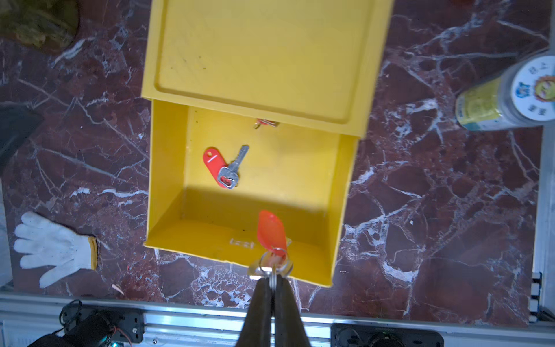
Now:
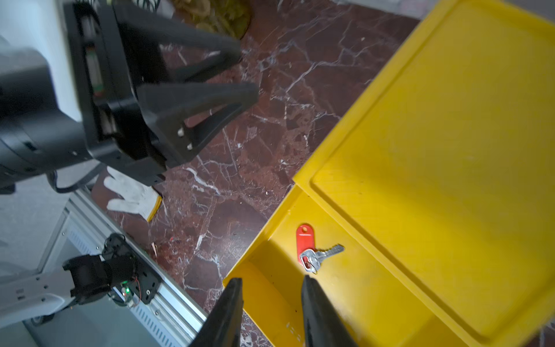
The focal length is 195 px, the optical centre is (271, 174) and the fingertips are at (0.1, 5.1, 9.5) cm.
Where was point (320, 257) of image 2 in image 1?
[234, 167]
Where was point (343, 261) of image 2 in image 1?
[254, 158]
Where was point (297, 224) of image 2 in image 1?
[201, 155]
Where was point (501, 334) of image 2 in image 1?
[352, 106]
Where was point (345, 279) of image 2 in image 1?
[264, 172]
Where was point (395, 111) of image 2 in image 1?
out of view
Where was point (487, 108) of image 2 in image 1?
out of view
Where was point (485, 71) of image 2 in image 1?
out of view
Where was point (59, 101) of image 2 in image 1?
out of view
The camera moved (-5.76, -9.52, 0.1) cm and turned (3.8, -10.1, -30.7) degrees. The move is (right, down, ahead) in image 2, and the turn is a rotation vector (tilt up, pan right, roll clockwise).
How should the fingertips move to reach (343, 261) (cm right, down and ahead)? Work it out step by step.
Match in image 1: (254, 158)
Lens distortion: small, but non-square pixels can throw off triangulation
Depth ≈ 22.8 cm
Right of the camera ≈ 8.4 cm
Down from the camera ≈ 9.4 cm
From the fingertips = (right, down, depth) - fingertips = (8.4, 9.4, 22.8) - (0.1, 5.1, 9.5) = (8.3, 4.3, 13.3) cm
Between the fingers? no
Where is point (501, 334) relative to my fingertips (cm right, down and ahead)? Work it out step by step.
Match in image 1: (352, 106)
Lens distortion: small, but non-square pixels can throw off triangulation
Depth ≈ 13.2 cm
Right of the camera ≈ 15.6 cm
Down from the camera ≈ 10.1 cm
From the fingertips = (right, down, depth) - fingertips = (15.6, 10.1, 13.2) - (0.1, 5.1, 9.5) = (15.5, 5.0, 3.7) cm
Between the fingers? no
